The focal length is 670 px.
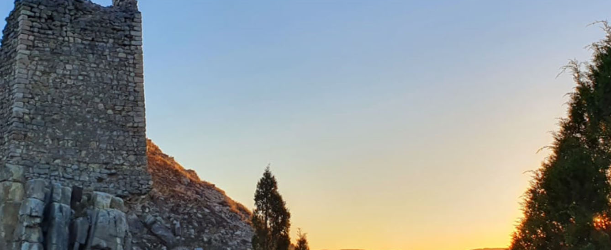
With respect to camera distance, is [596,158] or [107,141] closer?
[596,158]

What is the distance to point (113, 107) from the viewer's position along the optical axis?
62.0ft

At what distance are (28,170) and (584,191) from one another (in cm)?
1460

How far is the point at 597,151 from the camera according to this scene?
283 inches

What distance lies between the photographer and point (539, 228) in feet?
24.5

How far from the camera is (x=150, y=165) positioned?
21.6 meters

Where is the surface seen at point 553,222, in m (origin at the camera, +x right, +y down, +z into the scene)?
(2.69, 1.06, 7.34)

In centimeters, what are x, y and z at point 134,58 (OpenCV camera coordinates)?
(-501, -193, 1958)

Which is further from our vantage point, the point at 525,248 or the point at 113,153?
the point at 113,153

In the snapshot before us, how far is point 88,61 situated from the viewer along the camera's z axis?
18.9m

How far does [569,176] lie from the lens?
721 centimetres

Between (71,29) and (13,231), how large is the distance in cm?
591

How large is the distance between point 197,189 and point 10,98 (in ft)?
21.8

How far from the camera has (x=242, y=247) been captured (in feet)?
62.1

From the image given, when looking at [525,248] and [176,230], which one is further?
[176,230]

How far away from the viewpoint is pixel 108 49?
63.4 ft

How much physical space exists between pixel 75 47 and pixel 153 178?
4582mm

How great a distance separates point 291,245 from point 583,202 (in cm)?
567

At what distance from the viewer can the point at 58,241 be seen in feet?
53.5

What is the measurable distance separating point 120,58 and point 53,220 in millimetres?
5198

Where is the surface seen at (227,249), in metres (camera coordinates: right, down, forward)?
(-2.17, 3.45, 18.56)
